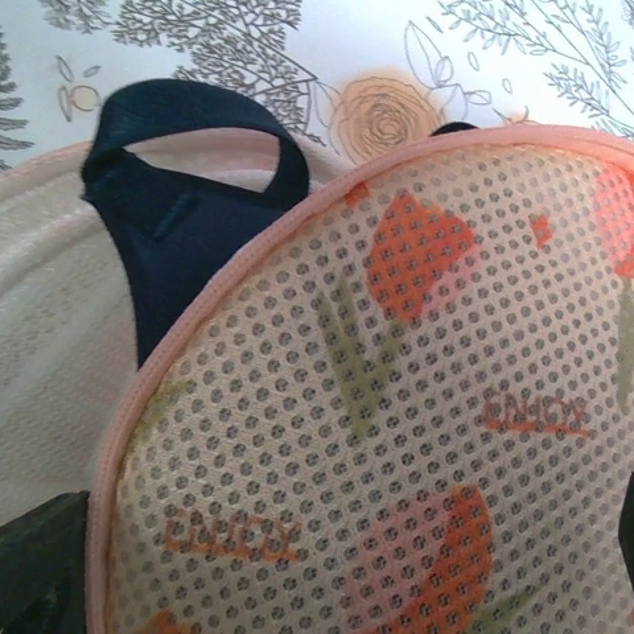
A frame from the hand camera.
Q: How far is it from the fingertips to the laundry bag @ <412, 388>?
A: 24 millimetres
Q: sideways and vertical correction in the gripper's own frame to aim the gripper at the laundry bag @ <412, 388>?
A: right by 6 millimetres, then up by 21 millimetres
